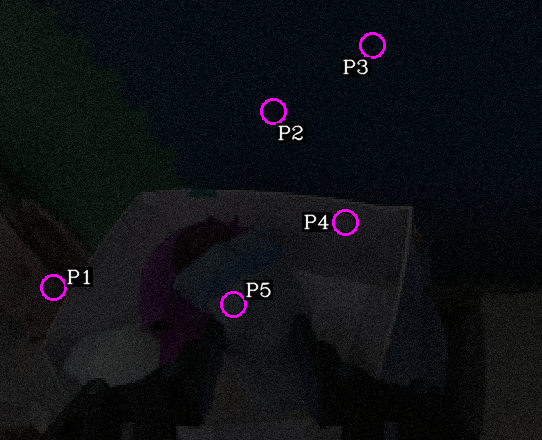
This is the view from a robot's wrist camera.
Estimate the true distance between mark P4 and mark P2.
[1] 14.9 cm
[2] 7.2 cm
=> 1
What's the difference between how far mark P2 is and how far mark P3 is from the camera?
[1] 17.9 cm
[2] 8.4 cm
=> 2
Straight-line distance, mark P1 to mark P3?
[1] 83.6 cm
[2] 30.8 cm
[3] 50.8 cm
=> 1
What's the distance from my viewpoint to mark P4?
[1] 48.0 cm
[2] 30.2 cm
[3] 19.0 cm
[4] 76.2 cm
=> 3
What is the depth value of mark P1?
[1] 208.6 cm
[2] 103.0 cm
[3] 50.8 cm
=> 3
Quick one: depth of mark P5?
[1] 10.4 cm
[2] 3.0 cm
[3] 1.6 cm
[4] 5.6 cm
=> 1
